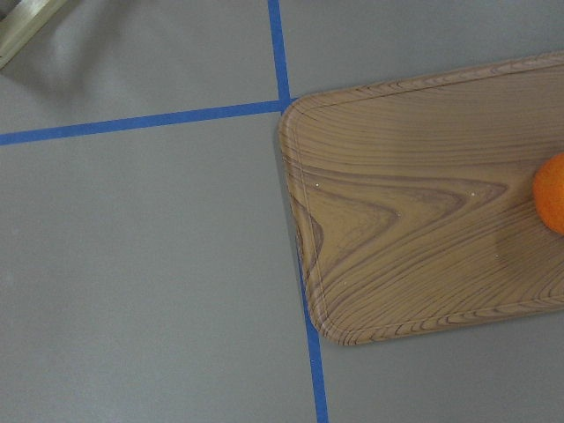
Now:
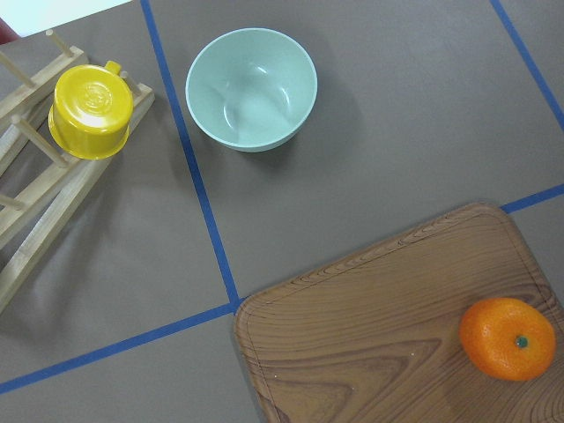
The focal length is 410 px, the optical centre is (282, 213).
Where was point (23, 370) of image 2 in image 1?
[34, 125]
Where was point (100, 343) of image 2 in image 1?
[124, 113]
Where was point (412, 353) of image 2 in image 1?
[473, 193]
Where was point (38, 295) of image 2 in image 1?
[59, 45]
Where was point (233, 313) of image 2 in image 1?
[280, 111]
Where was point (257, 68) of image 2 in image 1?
out of view
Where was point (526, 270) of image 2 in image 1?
out of view
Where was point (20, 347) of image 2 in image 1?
[33, 99]
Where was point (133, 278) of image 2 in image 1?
[172, 49]
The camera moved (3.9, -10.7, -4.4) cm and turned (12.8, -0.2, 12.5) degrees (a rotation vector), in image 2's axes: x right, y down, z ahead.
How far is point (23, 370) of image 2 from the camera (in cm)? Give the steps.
In image 1: (34, 125)
Lens distortion: small
Corrected for the turn = (34, 125) rotated by (-12.8, 0.2, -12.5) degrees = (35, 272)
Parallax in y = 272 - 370 = -98 px
Pixels from centre = 272 - 213 = 59 px
Depth = (focal length * move down - pixels from centre * move ahead) / parallax = (410 * (-10.7) - 59 * (-4.4)) / (-98) = (-4387 - (-259.6)) / (-98) = -4127.4 / (-98) = 42.1 cm
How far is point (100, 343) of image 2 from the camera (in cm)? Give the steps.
In image 1: (124, 113)
Lens distortion: small
Corrected for the turn = (124, 113) rotated by (-12.8, 0.2, -12.5) degrees = (121, 241)
Parallax in y = 241 - 343 = -102 px
Pixels from centre = 241 - 213 = 28 px
Depth = (focal length * move down - pixels from centre * move ahead) / parallax = (410 * (-10.7) - 28 * (-4.4)) / (-102) = (-4387 - (-123.2)) / (-102) = -4263.8 / (-102) = 41.8 cm
